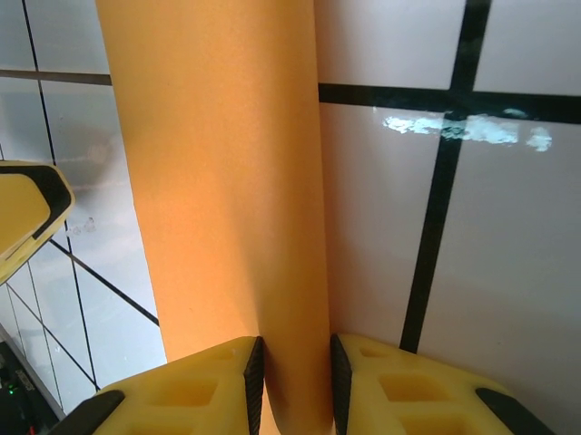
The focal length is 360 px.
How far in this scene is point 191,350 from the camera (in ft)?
0.454

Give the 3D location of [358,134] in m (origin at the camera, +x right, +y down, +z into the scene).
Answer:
(0.014, -0.018, 0.076)

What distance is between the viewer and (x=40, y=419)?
38.7 cm

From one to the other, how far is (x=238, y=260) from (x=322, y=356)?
0.032m

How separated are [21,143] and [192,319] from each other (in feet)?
0.593

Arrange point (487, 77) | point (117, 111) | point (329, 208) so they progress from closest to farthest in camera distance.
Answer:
point (487, 77) < point (329, 208) < point (117, 111)

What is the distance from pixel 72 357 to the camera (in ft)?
0.901

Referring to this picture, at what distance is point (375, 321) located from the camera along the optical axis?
0.085m

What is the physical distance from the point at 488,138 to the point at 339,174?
3.1 centimetres

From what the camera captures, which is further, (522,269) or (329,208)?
(329,208)

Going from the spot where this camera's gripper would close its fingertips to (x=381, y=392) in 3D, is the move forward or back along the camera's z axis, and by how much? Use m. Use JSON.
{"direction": "back", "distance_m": 0.030}

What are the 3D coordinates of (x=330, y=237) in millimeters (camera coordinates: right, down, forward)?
(10, 4, 87)

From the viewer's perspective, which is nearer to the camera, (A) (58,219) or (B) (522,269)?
(B) (522,269)

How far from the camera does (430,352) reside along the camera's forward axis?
0.255ft

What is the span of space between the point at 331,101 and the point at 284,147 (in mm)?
16

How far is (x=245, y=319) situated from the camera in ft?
0.323

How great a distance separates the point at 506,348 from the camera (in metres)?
0.067

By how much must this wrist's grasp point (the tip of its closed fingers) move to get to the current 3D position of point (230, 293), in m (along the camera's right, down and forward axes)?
(-0.019, -0.014, 0.009)

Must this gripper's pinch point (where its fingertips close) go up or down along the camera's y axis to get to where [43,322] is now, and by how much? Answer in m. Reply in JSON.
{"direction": "down", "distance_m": 0.053}

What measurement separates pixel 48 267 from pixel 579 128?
29.5 centimetres

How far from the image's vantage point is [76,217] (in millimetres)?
192

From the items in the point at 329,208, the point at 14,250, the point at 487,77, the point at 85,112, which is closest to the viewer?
the point at 487,77

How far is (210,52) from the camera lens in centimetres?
8.0

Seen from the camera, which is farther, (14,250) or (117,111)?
(117,111)

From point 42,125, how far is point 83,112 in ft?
0.182

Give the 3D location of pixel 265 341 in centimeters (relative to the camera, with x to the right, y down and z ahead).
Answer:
(-0.6, 3.0, 9.0)

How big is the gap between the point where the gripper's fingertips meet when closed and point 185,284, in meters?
0.053
